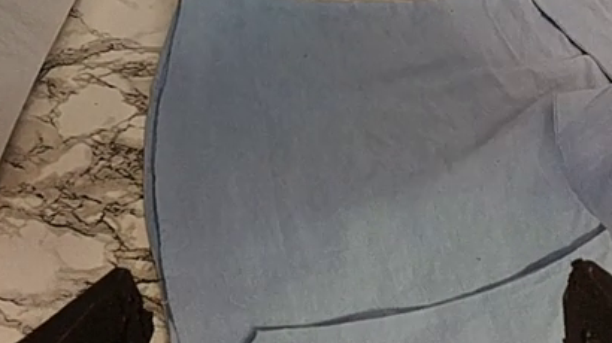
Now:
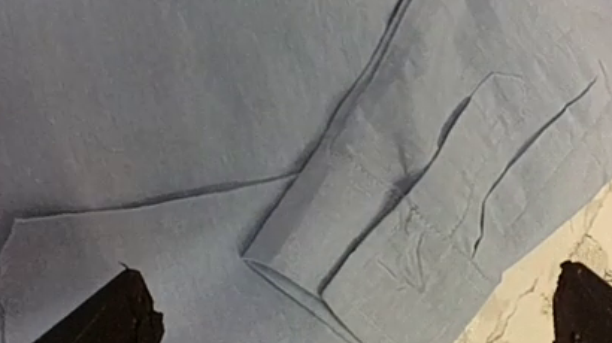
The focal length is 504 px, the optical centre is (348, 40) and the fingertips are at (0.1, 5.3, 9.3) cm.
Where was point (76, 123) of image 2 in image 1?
[292, 278]
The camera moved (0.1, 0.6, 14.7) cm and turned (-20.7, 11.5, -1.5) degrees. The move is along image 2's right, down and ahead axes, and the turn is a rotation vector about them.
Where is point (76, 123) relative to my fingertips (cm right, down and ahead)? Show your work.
In image 1: (292, 278)
Lens distortion: too large to triangulate
Depth ≈ 17.0 cm
Right of the camera ≈ -10.3 cm
Down from the camera ≈ 3.1 cm
From the fingertips = (right, down, depth) - fingertips = (-10.3, 3.1, 17.0) - (0.1, 5.3, 9.3) = (-10.4, -2.2, 7.7) cm
Between the fingers? no
